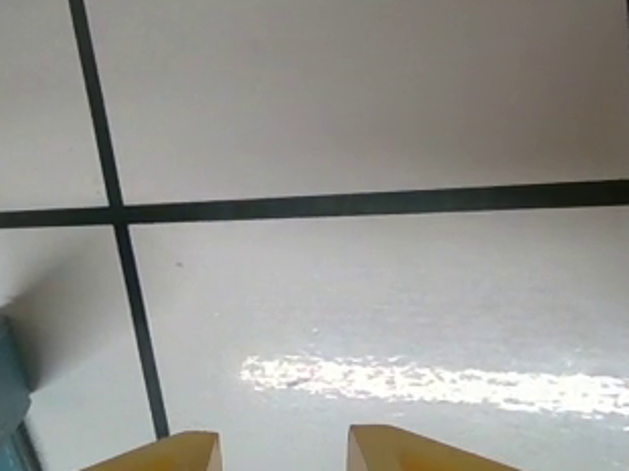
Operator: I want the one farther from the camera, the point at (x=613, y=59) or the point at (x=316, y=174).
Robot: Probably the point at (x=316, y=174).
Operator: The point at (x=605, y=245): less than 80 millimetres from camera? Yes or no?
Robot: no
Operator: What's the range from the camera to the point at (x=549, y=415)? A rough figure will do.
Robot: The depth is 136 millimetres.
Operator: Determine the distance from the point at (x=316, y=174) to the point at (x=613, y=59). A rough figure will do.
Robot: Roughly 52 millimetres.
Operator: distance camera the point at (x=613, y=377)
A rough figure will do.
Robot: 130 millimetres.
